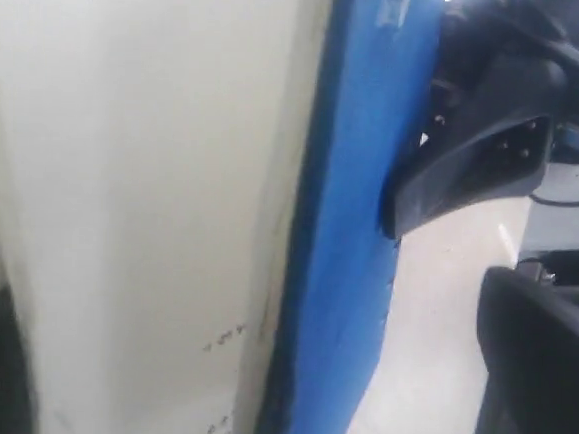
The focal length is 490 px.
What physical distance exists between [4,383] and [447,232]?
397mm

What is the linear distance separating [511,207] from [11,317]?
1.890 ft

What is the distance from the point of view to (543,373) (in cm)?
9.7

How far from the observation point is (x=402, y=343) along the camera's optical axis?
353 millimetres

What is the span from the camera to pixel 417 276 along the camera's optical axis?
385 mm

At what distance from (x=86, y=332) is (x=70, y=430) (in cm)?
8.6

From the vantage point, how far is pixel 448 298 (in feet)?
1.371

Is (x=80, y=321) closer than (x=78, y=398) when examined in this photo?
Yes

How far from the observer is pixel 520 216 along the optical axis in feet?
1.951

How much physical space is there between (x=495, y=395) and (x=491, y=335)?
0.387 meters

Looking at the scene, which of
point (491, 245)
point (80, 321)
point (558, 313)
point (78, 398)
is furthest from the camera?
point (491, 245)

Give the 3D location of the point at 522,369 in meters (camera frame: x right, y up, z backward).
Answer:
(0.048, -0.032, -0.104)

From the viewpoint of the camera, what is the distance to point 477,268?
47.3cm

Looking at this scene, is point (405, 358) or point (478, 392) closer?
point (405, 358)

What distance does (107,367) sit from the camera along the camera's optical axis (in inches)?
7.74

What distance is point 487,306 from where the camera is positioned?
119 mm

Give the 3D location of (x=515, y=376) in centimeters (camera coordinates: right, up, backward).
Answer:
(4.8, -3.4, -10.7)

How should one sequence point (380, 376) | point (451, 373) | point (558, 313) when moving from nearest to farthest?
point (558, 313) < point (380, 376) < point (451, 373)

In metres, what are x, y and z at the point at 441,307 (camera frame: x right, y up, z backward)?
(0.124, -0.073, -0.405)

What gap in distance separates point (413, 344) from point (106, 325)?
0.237m

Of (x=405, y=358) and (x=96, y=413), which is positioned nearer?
(x=96, y=413)

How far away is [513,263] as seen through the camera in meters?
0.549
